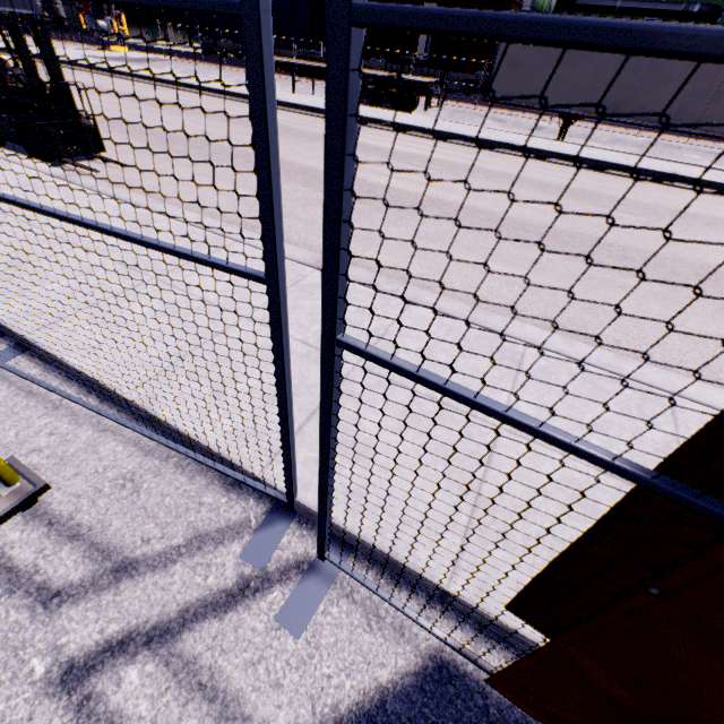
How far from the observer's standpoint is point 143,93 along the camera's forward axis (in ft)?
50.3

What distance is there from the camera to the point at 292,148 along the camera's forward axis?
33.2 feet

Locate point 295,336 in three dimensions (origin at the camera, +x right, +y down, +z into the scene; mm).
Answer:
(-613, -236, 3352)

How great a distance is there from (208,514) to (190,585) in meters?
0.39

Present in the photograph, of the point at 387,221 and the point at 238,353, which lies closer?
the point at 238,353

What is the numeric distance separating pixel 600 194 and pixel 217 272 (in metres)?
9.98

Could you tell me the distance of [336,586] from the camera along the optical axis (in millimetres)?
1972

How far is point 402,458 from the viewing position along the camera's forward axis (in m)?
2.45

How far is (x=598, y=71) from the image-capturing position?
1332 cm

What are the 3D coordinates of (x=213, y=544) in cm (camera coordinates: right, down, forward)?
(-85, 105, 208)

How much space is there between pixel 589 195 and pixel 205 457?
1079 cm

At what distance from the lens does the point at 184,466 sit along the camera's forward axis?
2426 millimetres

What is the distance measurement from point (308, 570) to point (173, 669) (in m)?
0.71

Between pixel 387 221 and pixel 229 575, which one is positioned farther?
pixel 387 221

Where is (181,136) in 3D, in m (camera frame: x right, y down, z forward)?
(-5.02, -6.28, 10.07)

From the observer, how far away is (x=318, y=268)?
4.36 m

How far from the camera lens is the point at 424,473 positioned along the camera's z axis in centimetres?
238

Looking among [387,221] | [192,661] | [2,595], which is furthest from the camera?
[387,221]

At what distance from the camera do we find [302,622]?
72.0 inches

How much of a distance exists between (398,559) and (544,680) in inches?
34.4

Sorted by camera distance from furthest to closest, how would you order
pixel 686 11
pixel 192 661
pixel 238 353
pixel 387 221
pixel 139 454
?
pixel 686 11
pixel 387 221
pixel 238 353
pixel 139 454
pixel 192 661

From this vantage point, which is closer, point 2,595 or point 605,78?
point 2,595

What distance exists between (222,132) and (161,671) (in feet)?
42.1
